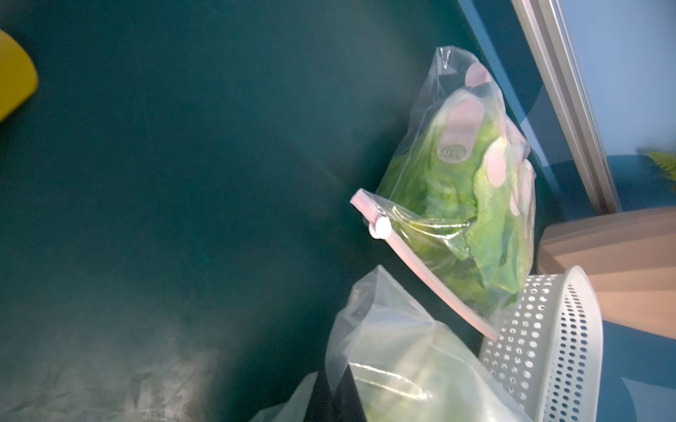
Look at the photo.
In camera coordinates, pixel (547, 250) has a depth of four hundred twenty-five millimetres.
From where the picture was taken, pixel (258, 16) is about one hundred seventy-seven millimetres away.
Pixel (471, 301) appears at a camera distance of two hundred twenty-seven millimetres.
